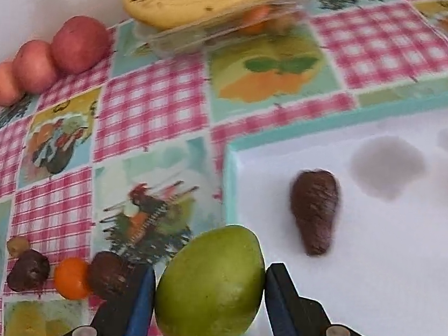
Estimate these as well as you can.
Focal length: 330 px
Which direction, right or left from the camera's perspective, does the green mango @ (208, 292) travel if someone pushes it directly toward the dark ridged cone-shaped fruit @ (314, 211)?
Right
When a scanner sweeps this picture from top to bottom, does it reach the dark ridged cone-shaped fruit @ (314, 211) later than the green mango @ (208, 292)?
No
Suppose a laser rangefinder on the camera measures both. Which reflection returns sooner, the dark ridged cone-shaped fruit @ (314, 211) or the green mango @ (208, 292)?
The green mango
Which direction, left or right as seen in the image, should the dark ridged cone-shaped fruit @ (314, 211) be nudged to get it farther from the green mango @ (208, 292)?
Right
